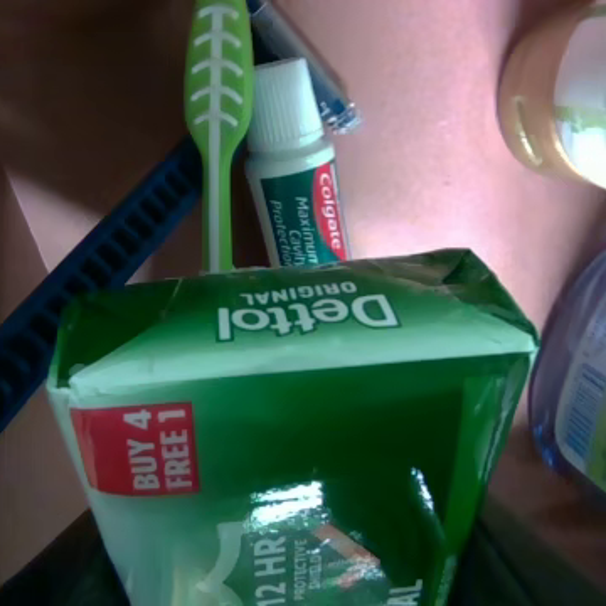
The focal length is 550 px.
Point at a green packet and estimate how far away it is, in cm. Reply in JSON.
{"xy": [285, 398], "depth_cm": 5.5}
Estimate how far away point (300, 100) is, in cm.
12.0
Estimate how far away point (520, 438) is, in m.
0.185
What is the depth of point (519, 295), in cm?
16.9
